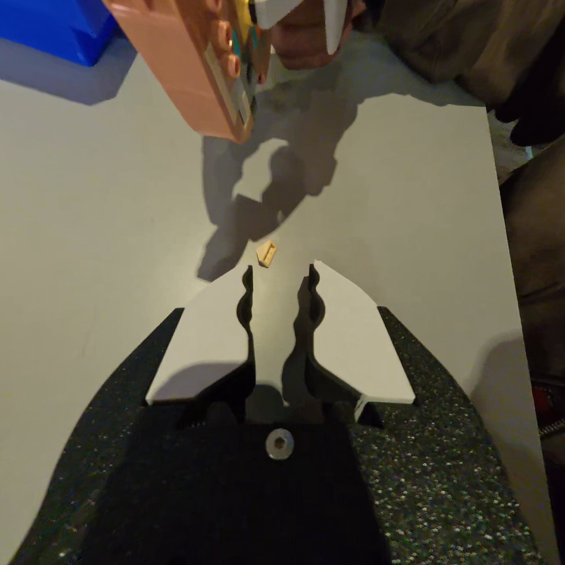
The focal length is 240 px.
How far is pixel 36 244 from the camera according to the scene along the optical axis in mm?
132

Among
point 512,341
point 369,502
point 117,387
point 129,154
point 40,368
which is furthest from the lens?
point 512,341

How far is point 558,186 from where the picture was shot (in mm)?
182

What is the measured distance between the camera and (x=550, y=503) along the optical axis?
0.154m

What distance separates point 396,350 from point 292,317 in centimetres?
8.1

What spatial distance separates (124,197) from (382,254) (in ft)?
0.583

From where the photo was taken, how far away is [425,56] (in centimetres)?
22.4

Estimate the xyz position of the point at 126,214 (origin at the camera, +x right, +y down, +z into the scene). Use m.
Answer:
(-0.096, -0.042, 0.146)

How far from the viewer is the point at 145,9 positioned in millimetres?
45

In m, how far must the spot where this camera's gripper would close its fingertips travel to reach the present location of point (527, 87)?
0.320

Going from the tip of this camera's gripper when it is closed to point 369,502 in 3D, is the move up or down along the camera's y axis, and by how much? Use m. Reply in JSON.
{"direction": "down", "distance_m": 0.048}

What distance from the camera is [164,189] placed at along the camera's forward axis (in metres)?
0.155

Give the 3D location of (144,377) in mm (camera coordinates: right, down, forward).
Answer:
(-39, 27, 68)

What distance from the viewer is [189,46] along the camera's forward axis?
50 millimetres

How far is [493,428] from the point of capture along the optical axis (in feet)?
0.522

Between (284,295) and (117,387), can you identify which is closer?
(117,387)

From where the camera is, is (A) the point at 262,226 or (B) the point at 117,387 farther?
(A) the point at 262,226

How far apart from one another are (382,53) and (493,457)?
12.84 inches

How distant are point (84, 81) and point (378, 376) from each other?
9.83 inches

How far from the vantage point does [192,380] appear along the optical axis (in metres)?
0.067

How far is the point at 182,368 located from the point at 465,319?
0.197 metres

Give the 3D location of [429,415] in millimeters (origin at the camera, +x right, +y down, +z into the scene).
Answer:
(36, 33, 58)

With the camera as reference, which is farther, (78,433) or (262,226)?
(262,226)

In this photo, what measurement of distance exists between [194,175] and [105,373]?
0.429 feet

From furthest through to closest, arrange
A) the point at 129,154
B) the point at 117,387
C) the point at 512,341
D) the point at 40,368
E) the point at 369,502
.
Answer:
the point at 512,341 → the point at 129,154 → the point at 40,368 → the point at 117,387 → the point at 369,502

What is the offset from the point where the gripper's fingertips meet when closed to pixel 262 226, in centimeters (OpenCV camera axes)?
(-1.2, -2.9, 1.8)

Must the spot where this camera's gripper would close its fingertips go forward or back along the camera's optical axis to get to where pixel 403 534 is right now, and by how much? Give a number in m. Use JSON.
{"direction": "back", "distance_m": 0.106}
